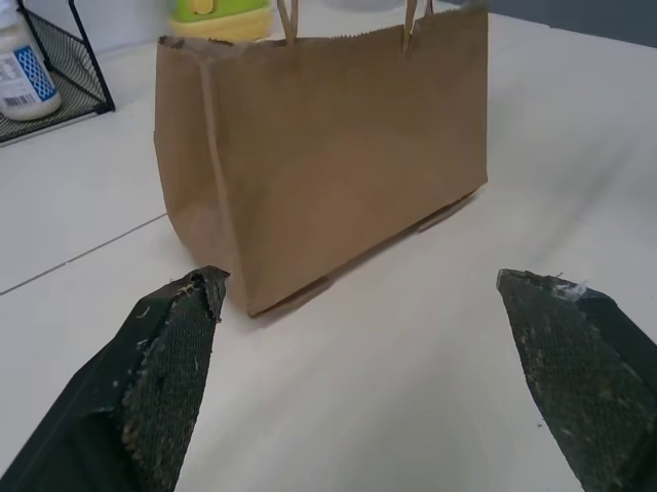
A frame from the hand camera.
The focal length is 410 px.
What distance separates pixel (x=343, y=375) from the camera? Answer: 0.213 meters
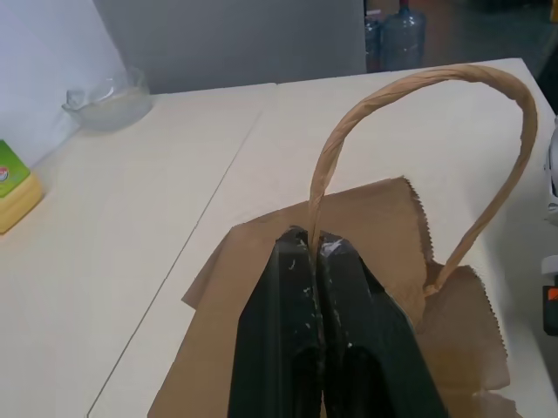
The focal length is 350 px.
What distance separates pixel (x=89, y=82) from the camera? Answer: 0.728 meters
